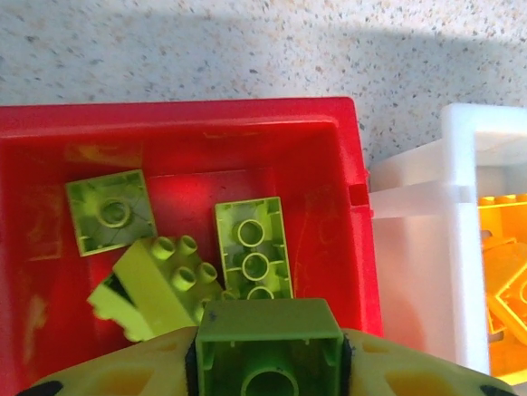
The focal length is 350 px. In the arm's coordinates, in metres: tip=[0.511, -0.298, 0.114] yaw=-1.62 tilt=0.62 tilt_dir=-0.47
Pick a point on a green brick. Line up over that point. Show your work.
Green brick: at (269, 391)
Going straight down, the gripper lands at: (269, 346)
Error right in the picture ≈ -0.004 m
Error up in the picture ≈ -0.006 m
Picture right, in the arm's axes = (cos(yaw), sin(yaw)) = (cos(-1.62), sin(-1.62)) = (-0.049, -0.999)
Picture up, in the arm's axes = (-sin(yaw), cos(yaw)) = (0.999, -0.049)
Move = error right × picture right + error up × picture up = -0.004 × (-0.049, -0.999) + (-0.006) × (0.999, -0.049) = (-0.006, 0.004) m
Target = tip + move = (0.511, -0.298) + (-0.006, 0.004) = (0.505, -0.294) m
Length of the move = √((-0.006)² + 0.004²) = 0.007 m
Lined up before moving (within 0.02 m)? 0.007 < 0.02, so yes
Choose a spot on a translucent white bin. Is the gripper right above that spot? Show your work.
Translucent white bin: at (409, 195)
Going straight down, the gripper lands at: (269, 346)
Error right in the picture ≈ 0.077 m
Error up in the picture ≈ 0.050 m
Picture right, in the arm's axes = (cos(yaw), sin(yaw)) = (cos(-1.62), sin(-1.62)) = (-0.049, -0.999)
Picture up, in the arm's axes = (-sin(yaw), cos(yaw)) = (0.999, -0.049)
Move = error right × picture right + error up × picture up = 0.077 × (-0.049, -0.999) + 0.050 × (0.999, -0.049) = (0.046, -0.079) m
Target = tip + move = (0.511, -0.298) + (0.046, -0.079) = (0.557, -0.377) m
Length of the move = √(0.046² + (-0.079)²) = 0.091 m
Lined up (within 0.02 m)? 0.091 ≥ 0.02, so no
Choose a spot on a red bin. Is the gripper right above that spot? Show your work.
Red bin: at (29, 119)
Going straight down, the gripper lands at: (269, 346)
Error right in the picture ≈ -0.065 m
Error up in the picture ≈ 0.061 m
Picture right, in the arm's axes = (cos(yaw), sin(yaw)) = (cos(-1.62), sin(-1.62)) = (-0.049, -0.999)
Picture up, in the arm's axes = (-sin(yaw), cos(yaw)) = (0.999, -0.049)
Move = error right × picture right + error up × picture up = -0.065 × (-0.049, -0.999) + 0.061 × (0.999, -0.049) = (0.064, 0.062) m
Target = tip + move = (0.511, -0.298) + (0.064, 0.062) = (0.575, -0.236) m
Length of the move = √(0.064² + 0.062²) = 0.089 m
Lined up (within 0.02 m)? 0.089 ≥ 0.02, so no
